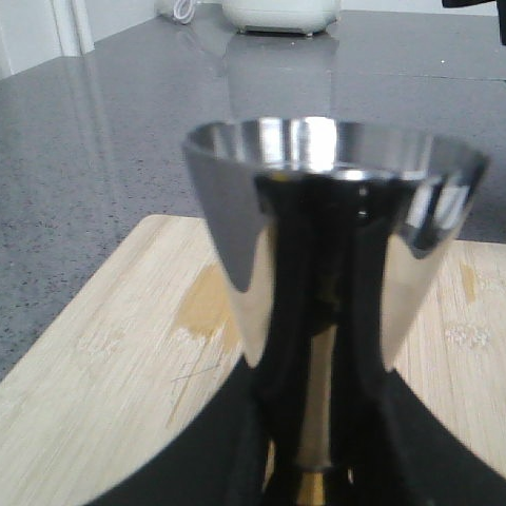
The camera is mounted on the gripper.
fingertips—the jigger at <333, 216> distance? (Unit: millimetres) My estimate: 68mm.
